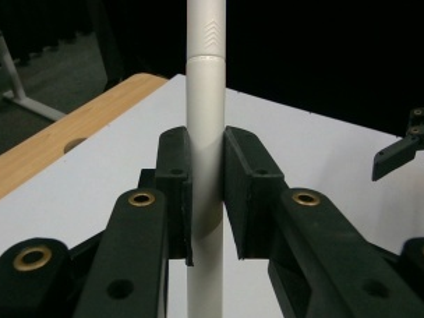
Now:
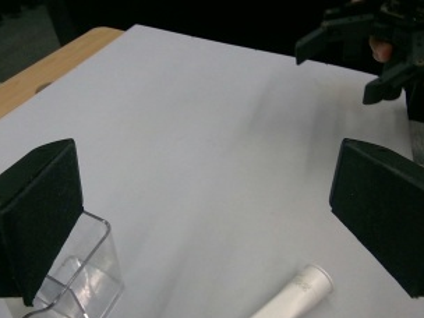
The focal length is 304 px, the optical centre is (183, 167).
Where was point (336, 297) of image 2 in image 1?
out of view
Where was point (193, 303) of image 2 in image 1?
out of view
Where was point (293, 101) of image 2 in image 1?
[357, 187]
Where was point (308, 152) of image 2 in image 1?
hidden
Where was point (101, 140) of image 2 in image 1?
hidden
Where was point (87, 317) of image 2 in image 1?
out of view
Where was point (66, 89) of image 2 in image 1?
[94, 152]
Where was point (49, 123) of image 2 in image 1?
[70, 195]
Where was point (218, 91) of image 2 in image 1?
hidden
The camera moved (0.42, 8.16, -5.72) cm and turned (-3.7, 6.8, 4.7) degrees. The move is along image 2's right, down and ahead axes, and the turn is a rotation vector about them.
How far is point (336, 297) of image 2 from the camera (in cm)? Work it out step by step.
In image 1: out of view, so can't triangulate
Estimated depth ~ 24.9 cm
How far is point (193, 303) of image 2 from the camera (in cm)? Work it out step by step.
In image 1: out of view, so can't triangulate
Estimated depth ~ 24.4 cm
